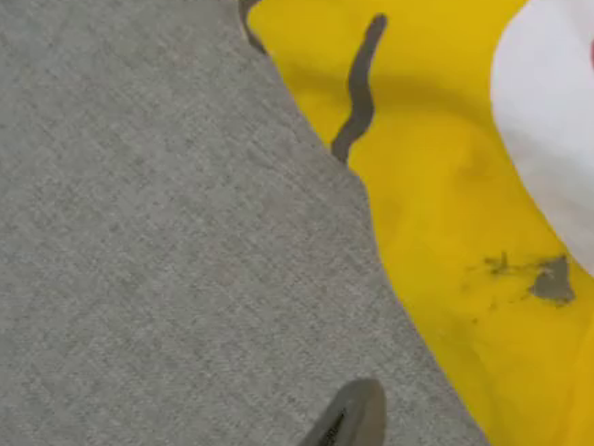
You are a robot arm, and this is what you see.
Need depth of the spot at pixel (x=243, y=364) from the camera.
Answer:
Roughly 15.5 cm.
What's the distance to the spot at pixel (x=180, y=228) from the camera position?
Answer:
Roughly 17.1 cm.
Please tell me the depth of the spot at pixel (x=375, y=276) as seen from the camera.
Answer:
Roughly 15.1 cm.
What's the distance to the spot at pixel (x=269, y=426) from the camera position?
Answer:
Roughly 14.9 cm.
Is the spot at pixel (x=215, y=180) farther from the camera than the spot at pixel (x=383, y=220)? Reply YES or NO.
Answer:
YES.
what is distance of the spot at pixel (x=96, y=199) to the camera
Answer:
Roughly 18.0 cm.
